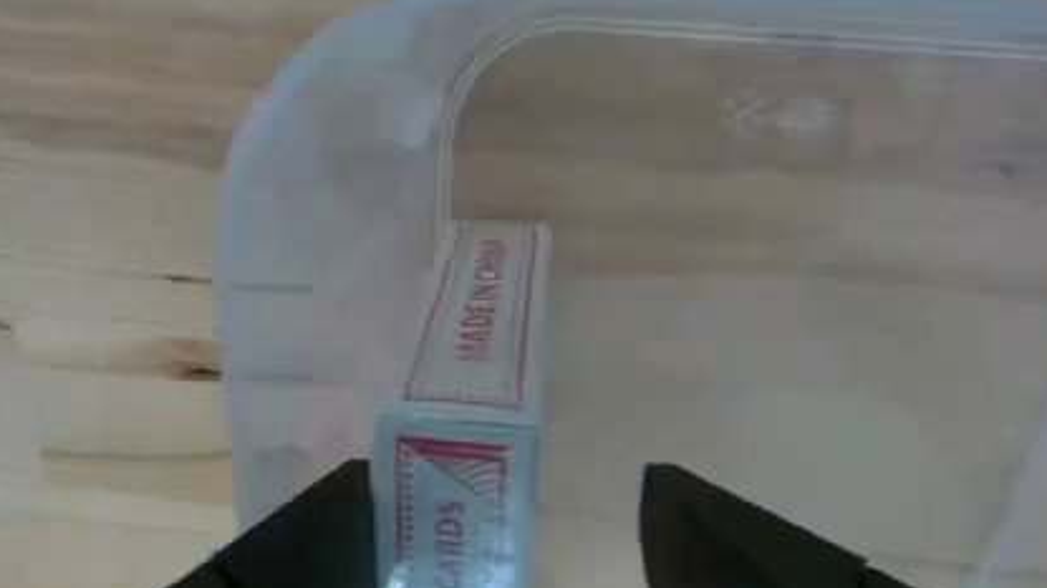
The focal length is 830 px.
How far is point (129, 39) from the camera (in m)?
0.147
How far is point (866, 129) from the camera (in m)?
0.138
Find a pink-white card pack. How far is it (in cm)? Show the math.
Position in the image: (460, 425)
Edge pixels: (376, 508), (532, 518)
Apparent size = √((532 - 376)² + (518 - 508)²) = 156 px
Actual size ≈ 1.8 cm
Depth = focal length × actual size / apparent size = 830 × 1.8 / 156 = 9.6 cm
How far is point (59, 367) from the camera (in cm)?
18.2
